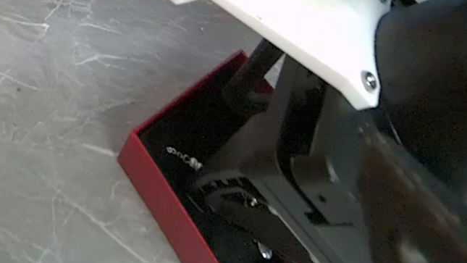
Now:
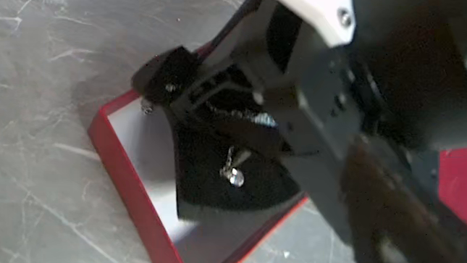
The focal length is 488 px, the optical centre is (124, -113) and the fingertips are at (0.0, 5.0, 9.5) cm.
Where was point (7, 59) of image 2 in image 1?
[35, 63]
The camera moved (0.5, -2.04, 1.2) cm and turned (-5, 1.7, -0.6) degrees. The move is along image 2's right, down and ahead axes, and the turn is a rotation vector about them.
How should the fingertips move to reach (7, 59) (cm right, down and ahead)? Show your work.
In image 1: (35, 63)
Lens distortion: small
Without the rotation = (35, 63) rotated by (5, -1.7, 0.6) degrees = (21, 16)
Parallax in y = 16 − 59 = -43 px
Pixels from centre = 16 − (-113) = 129 px
Depth = (focal length × move down − pixels from centre × move ahead) / parallax = (488 × (-2.04) − 129 × 1.2) / (-43) = (-995.52 − 154.8) / (-43) = -1150.32 / (-43) = 26.8 cm
Right of the camera ≈ -6.4 cm
Down from the camera ≈ 8.8 cm
From the fingertips = (right, down, depth) − fingertips = (-6.4, 8.8, 26.8) − (0.0, 5.0, 9.5) = (-6.4, 3.8, 17.3) cm
Between the fingers? no
